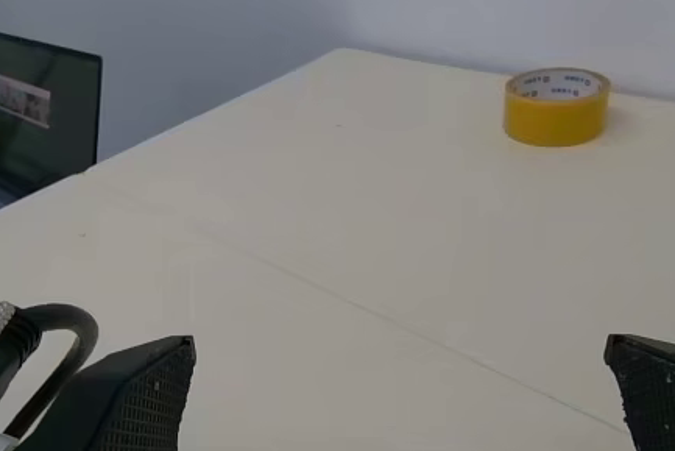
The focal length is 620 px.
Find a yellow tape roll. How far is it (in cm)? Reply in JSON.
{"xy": [555, 105], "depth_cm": 48.7}
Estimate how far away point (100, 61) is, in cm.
77.2
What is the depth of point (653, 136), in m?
0.504
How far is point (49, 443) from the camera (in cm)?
6.4
